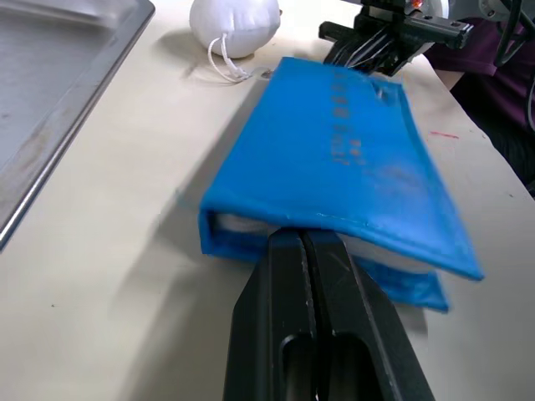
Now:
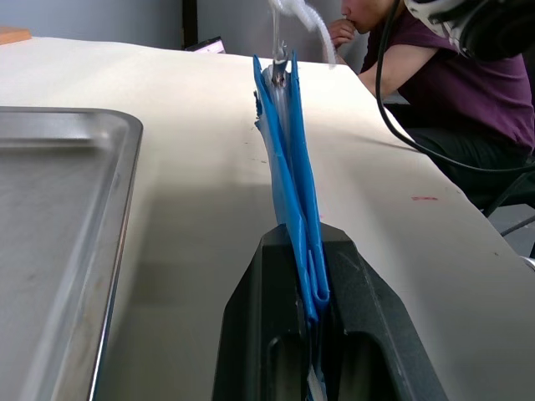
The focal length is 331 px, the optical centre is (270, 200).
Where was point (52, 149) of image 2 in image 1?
[57, 20]
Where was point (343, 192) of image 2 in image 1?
hidden
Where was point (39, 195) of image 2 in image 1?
[34, 56]
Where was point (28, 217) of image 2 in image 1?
[17, 72]
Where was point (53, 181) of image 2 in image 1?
[52, 47]
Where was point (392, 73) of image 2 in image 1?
hidden
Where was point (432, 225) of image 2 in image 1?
[446, 157]
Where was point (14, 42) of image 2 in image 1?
out of view
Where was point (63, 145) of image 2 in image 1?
[69, 18]
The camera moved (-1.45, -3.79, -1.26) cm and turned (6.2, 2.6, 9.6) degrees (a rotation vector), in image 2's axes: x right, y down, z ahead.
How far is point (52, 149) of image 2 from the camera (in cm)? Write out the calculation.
In image 1: (57, 20)
Lens distortion: small
Corrected for the turn = (57, 20) rotated by (-6.2, -2.6, -9.6) degrees = (22, 97)
Disparity in y = 97 - 149 = -52 px
Pixels from centre = 97 - 200 = -103 px
Depth = (focal length × move down - pixels from centre × move ahead) / disparity = (331 × (-3.79) - (-103) × (-1.26)) / (-52) = (-1254.49 - 129.78) / (-52) = -1384.27 / (-52) = 26.6 cm
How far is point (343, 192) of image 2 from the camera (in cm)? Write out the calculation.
In image 1: hidden, so can't triangulate
Estimated depth ≈ 24.8 cm
